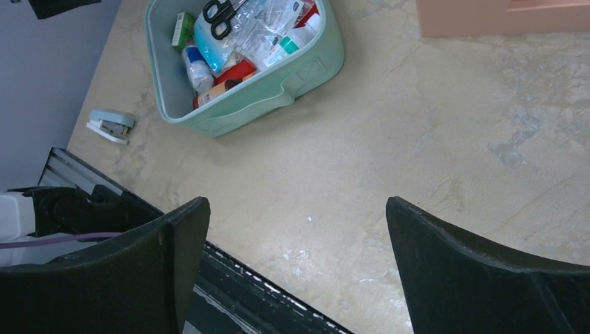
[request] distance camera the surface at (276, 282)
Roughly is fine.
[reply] About 39 cm
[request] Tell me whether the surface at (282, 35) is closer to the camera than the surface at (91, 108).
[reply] Yep
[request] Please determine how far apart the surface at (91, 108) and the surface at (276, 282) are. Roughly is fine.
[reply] About 54 cm
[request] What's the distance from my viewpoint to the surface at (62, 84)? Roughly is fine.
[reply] About 63 cm
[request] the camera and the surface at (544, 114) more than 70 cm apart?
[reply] Nope
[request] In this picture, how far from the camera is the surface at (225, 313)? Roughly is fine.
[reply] About 41 cm
